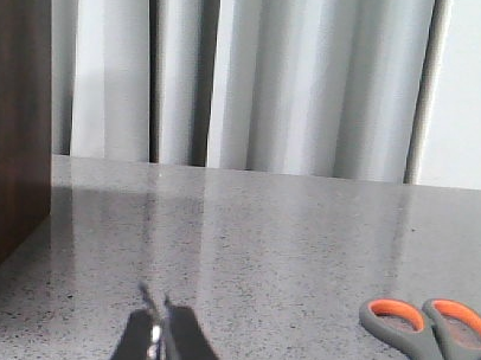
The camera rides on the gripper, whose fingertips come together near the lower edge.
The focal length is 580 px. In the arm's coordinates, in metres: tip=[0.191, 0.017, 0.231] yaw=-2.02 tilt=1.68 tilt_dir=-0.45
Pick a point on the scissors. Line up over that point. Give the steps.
Scissors: pixel (443, 358)
Where the gripper would land: below the image
Offset right in the image ≈ 0.166 m
Offset up in the image ≈ 0.192 m
Image right, in the arm's axes = (cos(yaw), sin(yaw)) = (cos(-2.02), sin(-2.02)) = (-0.434, -0.901)
Image up, in the arm's axes = (-sin(yaw), cos(yaw)) = (0.901, -0.434)
Move = offset right × image right + offset up × image up = 0.166 × (-0.434, -0.901) + 0.192 × (0.901, -0.434) = (0.101, -0.233) m
New position = tip + move = (0.191, 0.017) + (0.101, -0.233) = (0.292, -0.216) m
Length of the move = √(0.101² + (-0.233)²) = 0.254 m
Lined up to begin with (within 0.02 m)? 0.254 ≥ 0.02, so no
